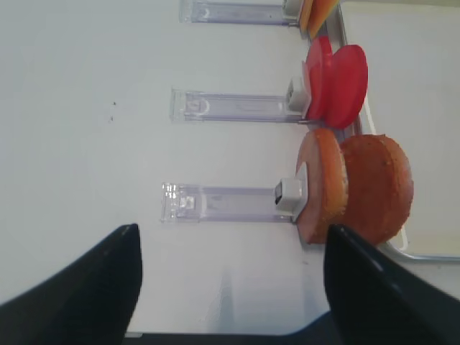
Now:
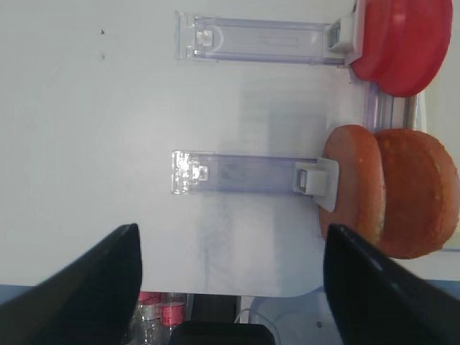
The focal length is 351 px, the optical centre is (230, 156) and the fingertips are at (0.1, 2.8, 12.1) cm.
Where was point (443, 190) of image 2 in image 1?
[391, 154]
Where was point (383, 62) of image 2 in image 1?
[325, 94]
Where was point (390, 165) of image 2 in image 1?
[350, 164]
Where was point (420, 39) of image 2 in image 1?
[348, 76]
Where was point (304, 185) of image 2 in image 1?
[280, 194]
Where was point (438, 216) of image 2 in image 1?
[393, 177]
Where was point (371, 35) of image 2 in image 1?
[314, 81]
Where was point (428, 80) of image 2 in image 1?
[360, 103]
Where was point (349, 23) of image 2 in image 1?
[298, 80]
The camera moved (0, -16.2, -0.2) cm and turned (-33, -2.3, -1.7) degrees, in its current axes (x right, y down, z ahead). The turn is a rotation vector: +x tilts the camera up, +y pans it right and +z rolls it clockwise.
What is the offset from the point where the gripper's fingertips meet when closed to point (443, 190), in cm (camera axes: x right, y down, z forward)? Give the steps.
In image 1: (391, 154)
Lens distortion: small
Without the rotation = (391, 154) rotated by (33, 2.3, 1.7) degrees = (446, -71)
Shift in y = -71 - 190 = -261 px
Pixels from centre = -71 - 156 = -227 px
Depth = (focal length * move down - pixels from centre * move ahead) / shift = (351 * (-16.2) - (-227) * (-0.2)) / (-261) = (-5686.2 - 45.4) / (-261) = -5731.6 / (-261) = 22.0 cm
Right of the camera: about 13.2 cm
Down from the camera: about 2.1 cm
Offset = (right, down, depth) - fingertips = (13.2, 2.1, 22.0) - (0.1, 2.8, 12.1) = (13.1, -0.7, 9.9) cm
Between the fingers? no
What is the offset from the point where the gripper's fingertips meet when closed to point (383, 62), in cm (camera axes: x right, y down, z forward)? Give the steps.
In image 1: (325, 94)
Lens distortion: small
Without the rotation = (325, 94) rotated by (33, 2.3, 1.7) degrees = (383, -170)
Shift in y = -170 - 62 = -232 px
Pixels from centre = -170 - 156 = -326 px
Depth = (focal length * move down - pixels from centre * move ahead) / shift = (351 * (-16.2) - (-326) * (-0.2)) / (-232) = (-5686.2 - 65.2) / (-232) = -5751.4 / (-232) = 24.8 cm
Right of the camera = (x - centre x) * depth / focal length = (383 - 230) * 24.8 / 351 = 10.8 cm
Down from the camera = (y - centre y) * depth / focal length = (62 - 156) * 24.8 / 351 = -6.6 cm
Offset = (right, down, depth) - fingertips = (10.8, -6.6, 24.8) - (0.1, 2.8, 12.1) = (10.7, -9.4, 12.7) cm
Between the fingers? no
